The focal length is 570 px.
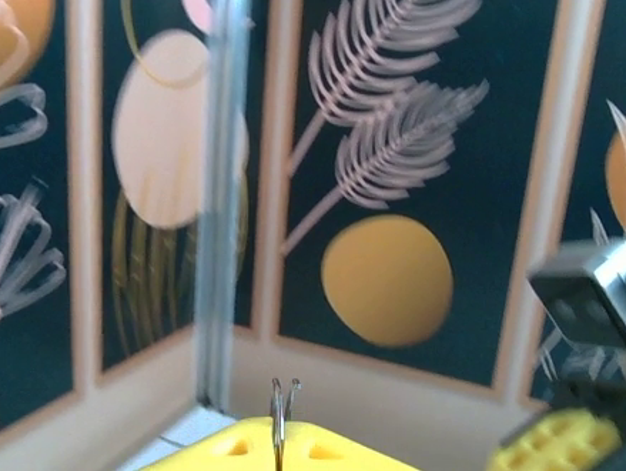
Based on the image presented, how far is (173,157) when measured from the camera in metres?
0.732

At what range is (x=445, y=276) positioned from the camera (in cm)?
74.2

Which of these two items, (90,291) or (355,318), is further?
(355,318)

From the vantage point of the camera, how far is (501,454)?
0.798 ft

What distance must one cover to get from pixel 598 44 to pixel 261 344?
0.584m

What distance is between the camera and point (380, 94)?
0.729m

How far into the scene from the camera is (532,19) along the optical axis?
2.137 feet

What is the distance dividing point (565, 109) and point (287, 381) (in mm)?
527

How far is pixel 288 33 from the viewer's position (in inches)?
29.77

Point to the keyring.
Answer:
(284, 417)

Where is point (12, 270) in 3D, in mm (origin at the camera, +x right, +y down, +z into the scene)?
(-288, 33, 516)

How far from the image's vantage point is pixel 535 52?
65.7 centimetres

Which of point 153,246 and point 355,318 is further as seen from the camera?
point 355,318

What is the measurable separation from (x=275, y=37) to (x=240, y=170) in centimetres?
18.9

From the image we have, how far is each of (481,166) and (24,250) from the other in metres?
0.522

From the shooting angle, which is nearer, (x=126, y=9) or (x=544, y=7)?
(x=126, y=9)

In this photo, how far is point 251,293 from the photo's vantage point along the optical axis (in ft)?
2.803

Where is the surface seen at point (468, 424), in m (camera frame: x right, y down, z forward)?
(0.206, 0.252, 0.762)
